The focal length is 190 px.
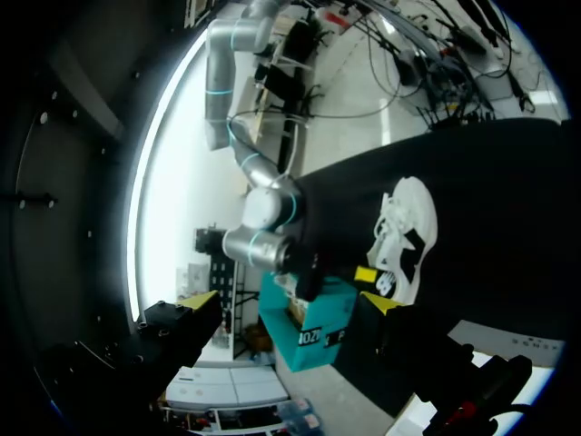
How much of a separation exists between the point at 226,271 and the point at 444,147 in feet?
9.796

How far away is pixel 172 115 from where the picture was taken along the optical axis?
254.7 centimetres

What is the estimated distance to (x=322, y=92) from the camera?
7.916 ft

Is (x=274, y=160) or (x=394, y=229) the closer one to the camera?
(x=394, y=229)

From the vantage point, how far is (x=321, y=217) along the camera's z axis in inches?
28.44

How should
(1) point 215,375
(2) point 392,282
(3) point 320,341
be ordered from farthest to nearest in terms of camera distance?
(1) point 215,375 → (3) point 320,341 → (2) point 392,282

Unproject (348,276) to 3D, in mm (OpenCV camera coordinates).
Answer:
(172, 161, 542)

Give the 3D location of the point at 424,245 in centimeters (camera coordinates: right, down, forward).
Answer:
(25.6, 4.4, 30.1)

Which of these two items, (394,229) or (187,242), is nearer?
(394,229)

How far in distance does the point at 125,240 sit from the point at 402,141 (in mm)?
3220

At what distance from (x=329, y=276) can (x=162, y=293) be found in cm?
338.5

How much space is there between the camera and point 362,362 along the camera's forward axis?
404mm

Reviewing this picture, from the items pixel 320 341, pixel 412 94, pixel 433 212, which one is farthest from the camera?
pixel 412 94

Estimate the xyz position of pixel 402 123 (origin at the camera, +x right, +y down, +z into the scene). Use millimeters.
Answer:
(876, -782, 1168)

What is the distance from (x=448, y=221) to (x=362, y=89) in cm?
200.4

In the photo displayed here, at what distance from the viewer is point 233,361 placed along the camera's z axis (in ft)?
8.576

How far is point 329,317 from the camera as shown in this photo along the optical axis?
46.1 cm

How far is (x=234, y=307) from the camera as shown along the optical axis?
2833 mm

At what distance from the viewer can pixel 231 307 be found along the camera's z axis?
2.827 meters

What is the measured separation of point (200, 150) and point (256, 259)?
3090 millimetres

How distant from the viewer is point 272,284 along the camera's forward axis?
81.5 cm

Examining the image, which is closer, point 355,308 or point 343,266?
point 355,308

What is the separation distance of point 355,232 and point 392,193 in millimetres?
167
